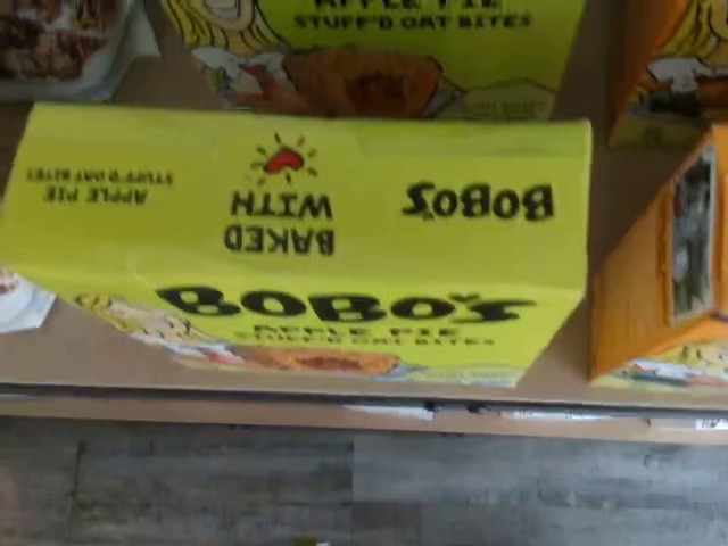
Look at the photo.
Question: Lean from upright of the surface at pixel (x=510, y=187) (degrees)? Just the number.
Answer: 85

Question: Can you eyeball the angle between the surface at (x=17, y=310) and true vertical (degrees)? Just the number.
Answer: 7

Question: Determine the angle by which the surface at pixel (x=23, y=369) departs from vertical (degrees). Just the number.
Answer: 90

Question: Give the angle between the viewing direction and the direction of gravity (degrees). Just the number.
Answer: 16

